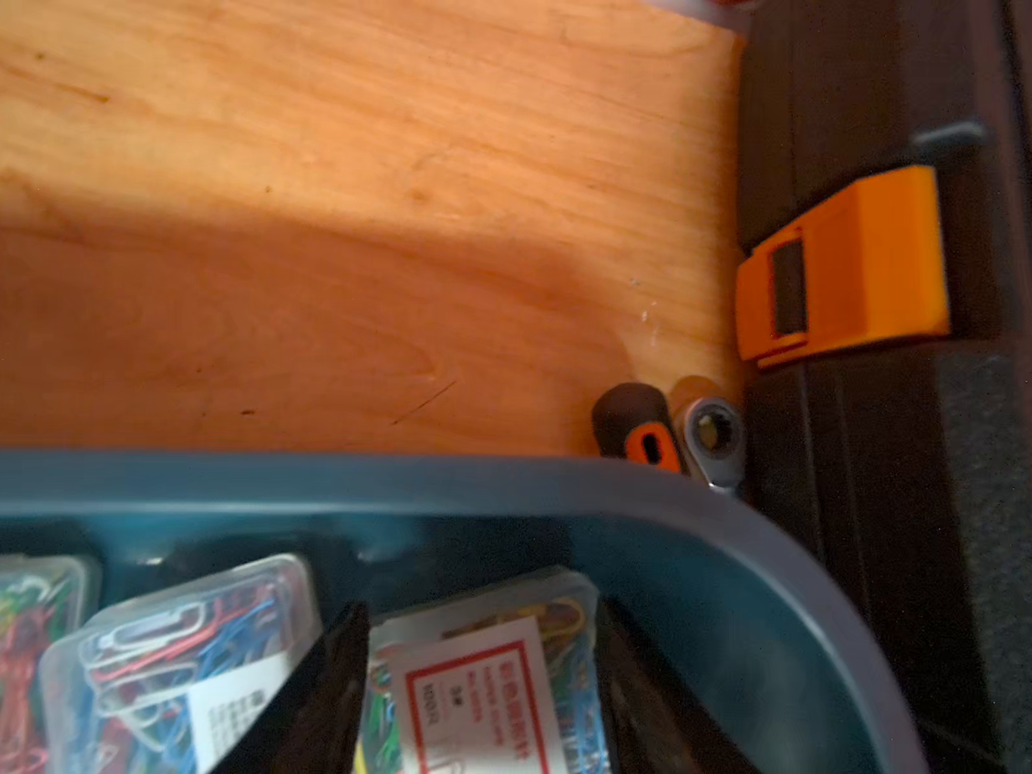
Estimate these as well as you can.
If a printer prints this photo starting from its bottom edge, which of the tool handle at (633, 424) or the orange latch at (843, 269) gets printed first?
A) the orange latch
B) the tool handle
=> B) the tool handle
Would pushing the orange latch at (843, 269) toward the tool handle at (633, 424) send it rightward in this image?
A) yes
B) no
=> B) no
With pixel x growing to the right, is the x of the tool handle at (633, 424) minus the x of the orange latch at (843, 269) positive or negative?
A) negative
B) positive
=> A) negative
